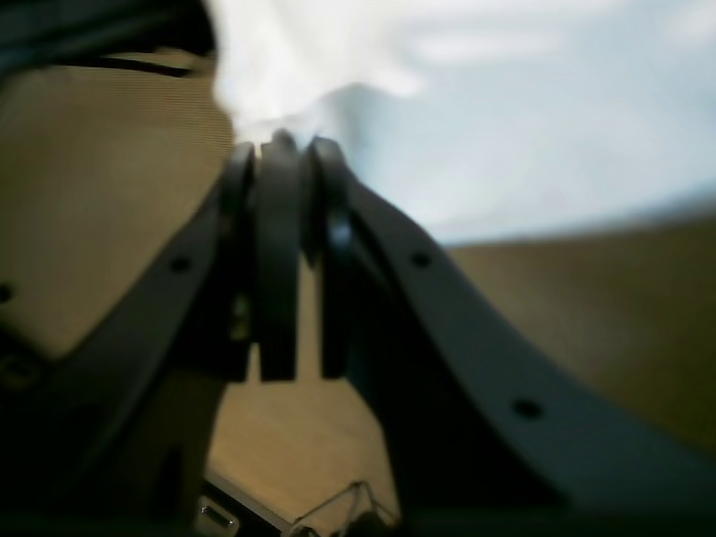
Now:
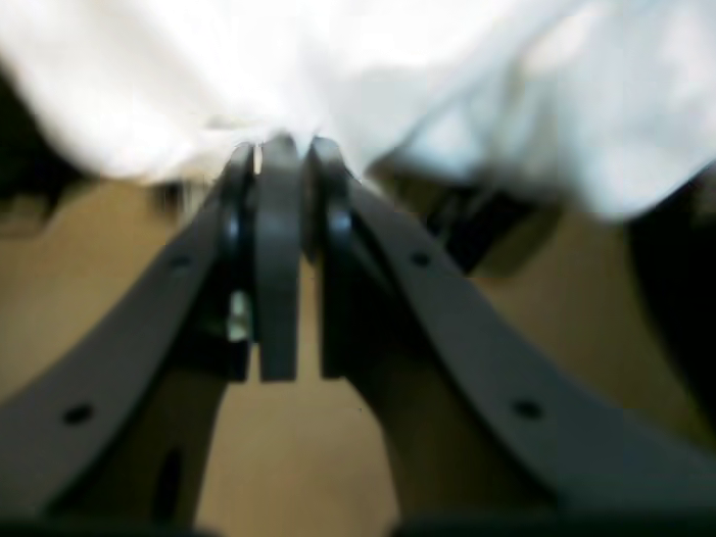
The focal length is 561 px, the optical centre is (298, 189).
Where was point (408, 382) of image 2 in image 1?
on the gripper
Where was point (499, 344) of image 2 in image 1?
on the gripper
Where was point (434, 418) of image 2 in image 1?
on the gripper
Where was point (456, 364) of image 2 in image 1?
on the gripper
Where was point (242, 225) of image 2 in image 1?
on the gripper
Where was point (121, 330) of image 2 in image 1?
on the gripper
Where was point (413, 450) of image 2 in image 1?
on the gripper
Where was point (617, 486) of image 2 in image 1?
on the gripper
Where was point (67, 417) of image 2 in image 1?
on the gripper
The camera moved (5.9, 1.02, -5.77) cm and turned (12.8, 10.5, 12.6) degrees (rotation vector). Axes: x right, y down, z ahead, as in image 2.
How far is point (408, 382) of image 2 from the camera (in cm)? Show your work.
Same point in image 1: it moves with the camera, so can't triangulate
Depth: about 7.5 cm
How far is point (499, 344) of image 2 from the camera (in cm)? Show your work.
Same point in image 1: it moves with the camera, so can't triangulate
Depth: about 6.7 cm
